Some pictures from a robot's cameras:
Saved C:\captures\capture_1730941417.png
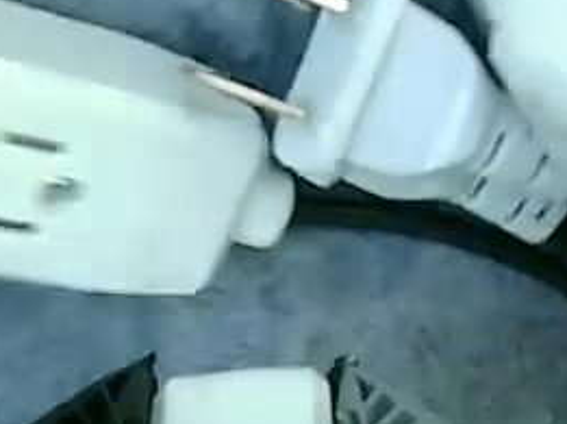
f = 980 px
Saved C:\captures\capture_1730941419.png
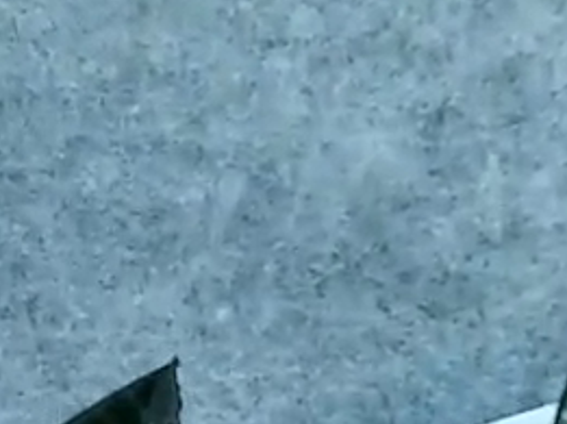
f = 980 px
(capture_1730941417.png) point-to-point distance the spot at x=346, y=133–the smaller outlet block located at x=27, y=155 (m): 0.036
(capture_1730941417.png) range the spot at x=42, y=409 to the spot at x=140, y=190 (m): 0.059
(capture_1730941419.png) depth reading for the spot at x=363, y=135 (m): 0.128
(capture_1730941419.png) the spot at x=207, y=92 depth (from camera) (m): 0.127
